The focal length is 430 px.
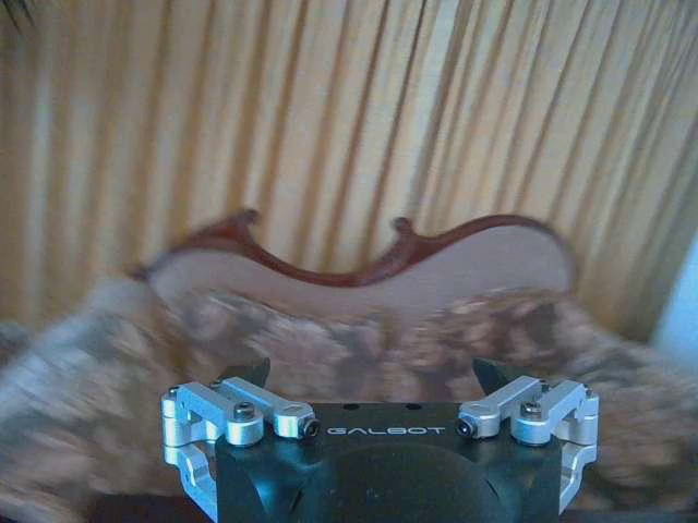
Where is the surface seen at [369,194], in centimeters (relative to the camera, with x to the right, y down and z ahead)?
(8.7, -34.6, 205.1)

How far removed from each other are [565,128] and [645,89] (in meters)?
0.49

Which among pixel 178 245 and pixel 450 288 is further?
pixel 450 288

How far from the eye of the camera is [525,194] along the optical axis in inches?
90.41

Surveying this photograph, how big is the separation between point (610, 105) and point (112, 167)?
8.082 ft

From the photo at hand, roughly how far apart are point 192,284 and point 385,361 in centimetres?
67.6

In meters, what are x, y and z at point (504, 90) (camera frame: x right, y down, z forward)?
(0.759, -0.871, 2.112)

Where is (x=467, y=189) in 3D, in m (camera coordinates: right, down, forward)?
(0.604, -0.405, 2.226)

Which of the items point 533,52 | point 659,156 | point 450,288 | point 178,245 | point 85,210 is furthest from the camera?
point 659,156

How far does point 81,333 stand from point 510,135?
6.664 feet

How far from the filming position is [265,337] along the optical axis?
1284 millimetres

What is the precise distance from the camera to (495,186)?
7.279 ft

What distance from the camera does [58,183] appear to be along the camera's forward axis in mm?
1785

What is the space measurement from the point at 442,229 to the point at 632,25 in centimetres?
140.1

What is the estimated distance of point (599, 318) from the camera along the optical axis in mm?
2576

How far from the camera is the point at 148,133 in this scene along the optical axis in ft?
5.96

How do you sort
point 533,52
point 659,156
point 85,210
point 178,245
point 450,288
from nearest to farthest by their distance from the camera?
1. point 178,245
2. point 450,288
3. point 85,210
4. point 533,52
5. point 659,156

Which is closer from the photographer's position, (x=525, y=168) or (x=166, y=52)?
(x=166, y=52)

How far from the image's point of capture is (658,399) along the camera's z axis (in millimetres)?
1129

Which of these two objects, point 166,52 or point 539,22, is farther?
point 539,22

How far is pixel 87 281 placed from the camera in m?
1.93

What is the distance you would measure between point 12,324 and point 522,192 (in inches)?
101.17

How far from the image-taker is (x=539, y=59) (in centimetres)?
210.4
